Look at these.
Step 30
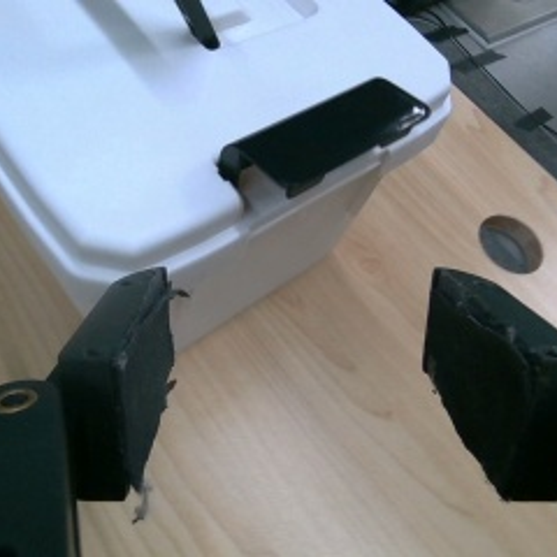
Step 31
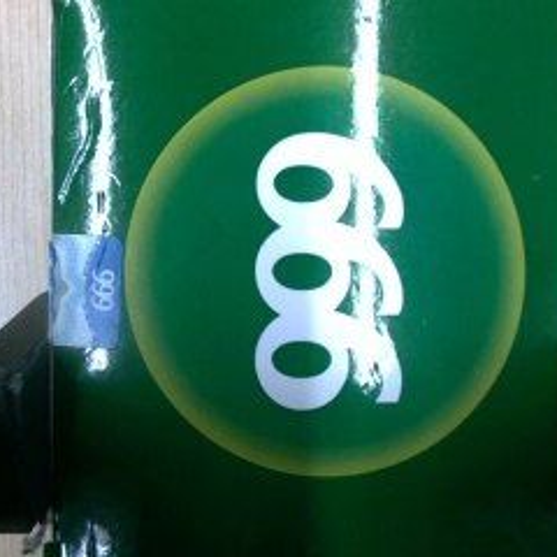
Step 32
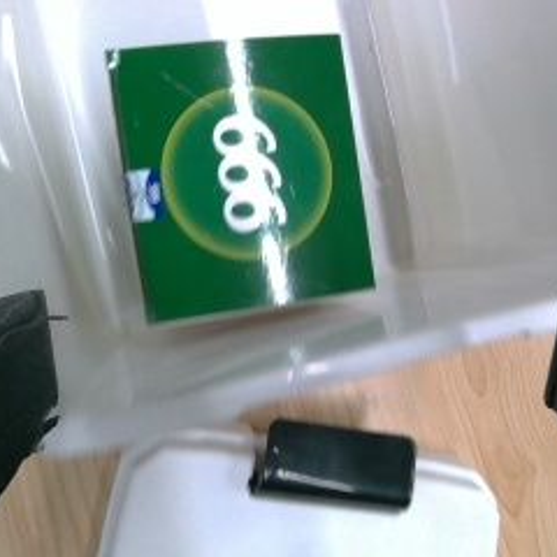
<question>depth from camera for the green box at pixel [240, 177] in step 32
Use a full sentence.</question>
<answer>The depth at the green box at pixel [240, 177] in step 32 is 16.2 cm.</answer>
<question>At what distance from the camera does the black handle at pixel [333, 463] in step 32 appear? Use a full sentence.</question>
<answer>The black handle at pixel [333, 463] in step 32 sits 20.7 cm from the camera.</answer>
